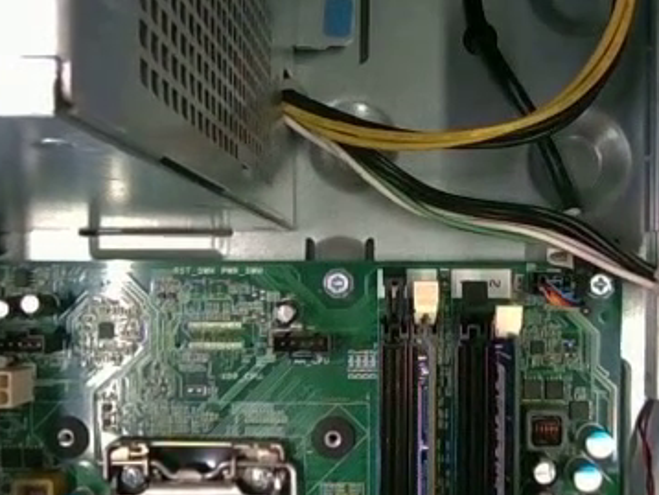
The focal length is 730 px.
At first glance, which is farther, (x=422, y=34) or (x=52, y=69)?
(x=422, y=34)

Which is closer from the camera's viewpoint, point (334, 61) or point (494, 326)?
point (494, 326)

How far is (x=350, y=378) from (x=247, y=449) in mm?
35

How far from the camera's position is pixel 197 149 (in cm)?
10.8

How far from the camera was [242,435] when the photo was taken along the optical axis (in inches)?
7.97

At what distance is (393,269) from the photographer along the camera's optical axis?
20.1 cm

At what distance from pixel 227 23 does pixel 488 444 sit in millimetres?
119

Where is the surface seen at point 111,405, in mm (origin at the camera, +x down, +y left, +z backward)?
(44, 61, -206)

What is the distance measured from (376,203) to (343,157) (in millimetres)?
22

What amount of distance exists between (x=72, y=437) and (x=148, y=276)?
50mm

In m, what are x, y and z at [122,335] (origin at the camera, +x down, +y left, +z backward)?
(0.025, 0.058, -0.207)

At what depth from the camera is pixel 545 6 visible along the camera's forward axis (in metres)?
0.212

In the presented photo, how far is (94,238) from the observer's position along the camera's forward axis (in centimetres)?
21.3

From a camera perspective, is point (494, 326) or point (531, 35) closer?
point (494, 326)

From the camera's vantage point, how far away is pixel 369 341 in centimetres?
20.1

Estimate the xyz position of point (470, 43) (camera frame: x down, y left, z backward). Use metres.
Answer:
(-0.059, -0.041, -0.212)

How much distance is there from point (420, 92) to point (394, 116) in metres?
0.010

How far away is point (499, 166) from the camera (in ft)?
0.685

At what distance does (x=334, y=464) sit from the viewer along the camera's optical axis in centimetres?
20.0

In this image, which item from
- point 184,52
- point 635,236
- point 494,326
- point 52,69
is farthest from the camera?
point 635,236

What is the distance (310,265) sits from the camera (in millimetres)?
204

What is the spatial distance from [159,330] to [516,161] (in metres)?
0.112

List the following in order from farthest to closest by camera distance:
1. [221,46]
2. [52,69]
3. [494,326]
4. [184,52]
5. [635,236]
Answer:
[635,236]
[494,326]
[221,46]
[184,52]
[52,69]
